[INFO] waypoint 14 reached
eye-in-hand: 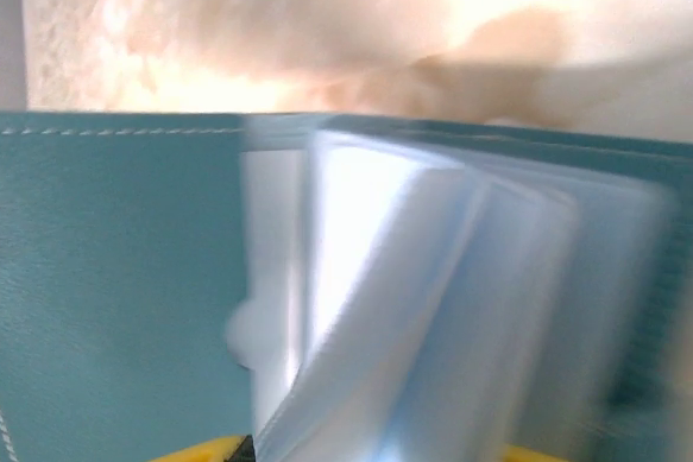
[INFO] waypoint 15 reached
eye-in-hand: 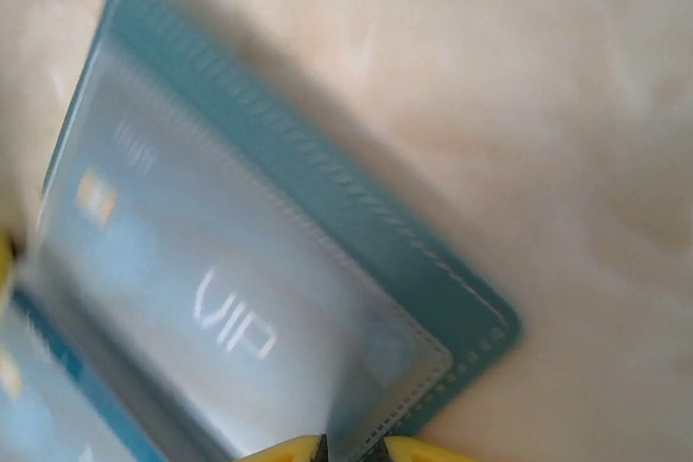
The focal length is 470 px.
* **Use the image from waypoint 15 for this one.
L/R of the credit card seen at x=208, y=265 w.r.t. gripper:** left
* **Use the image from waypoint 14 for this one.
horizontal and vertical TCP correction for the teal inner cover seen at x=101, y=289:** 0.05 metres left and 0.03 metres up
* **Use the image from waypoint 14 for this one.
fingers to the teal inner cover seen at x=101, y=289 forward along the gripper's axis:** 0.02 metres
